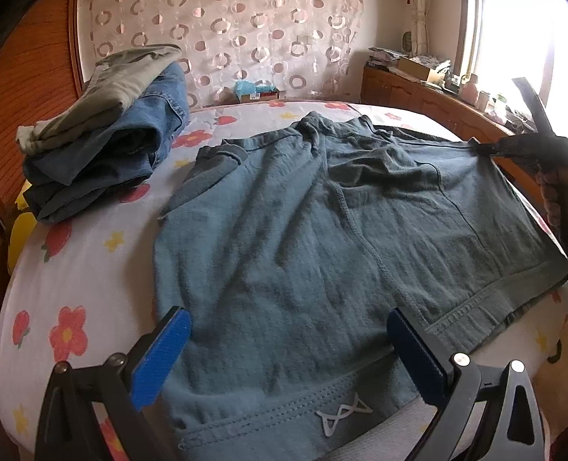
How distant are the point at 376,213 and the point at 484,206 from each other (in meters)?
0.147

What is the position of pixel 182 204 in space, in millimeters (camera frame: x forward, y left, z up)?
(155, 72, 19)

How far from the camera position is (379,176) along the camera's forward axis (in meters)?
0.180

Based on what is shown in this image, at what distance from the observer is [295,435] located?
0.197 ft

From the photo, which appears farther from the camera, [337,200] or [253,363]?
[337,200]

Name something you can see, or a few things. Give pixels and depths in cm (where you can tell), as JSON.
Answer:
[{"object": "wooden sideboard", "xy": [436, 99], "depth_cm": 112.7}, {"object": "olive garment", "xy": [113, 97], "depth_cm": 11.7}, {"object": "flowered sheet", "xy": [81, 278]}]

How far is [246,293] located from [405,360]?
82 mm

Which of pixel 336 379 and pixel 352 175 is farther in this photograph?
pixel 352 175

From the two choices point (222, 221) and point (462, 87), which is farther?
point (462, 87)

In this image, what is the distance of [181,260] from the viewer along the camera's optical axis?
5.03 inches

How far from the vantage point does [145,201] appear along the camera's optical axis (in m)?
0.181

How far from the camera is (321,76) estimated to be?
171.4 centimetres

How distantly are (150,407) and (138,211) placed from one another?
0.150 metres

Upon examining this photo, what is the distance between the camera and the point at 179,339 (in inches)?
3.52

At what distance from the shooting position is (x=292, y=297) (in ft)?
0.380

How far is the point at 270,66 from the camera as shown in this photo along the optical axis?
1.611 m

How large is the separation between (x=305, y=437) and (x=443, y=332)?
0.294ft

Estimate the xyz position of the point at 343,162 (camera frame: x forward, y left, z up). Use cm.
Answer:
(20.3, -5.4, 6.2)
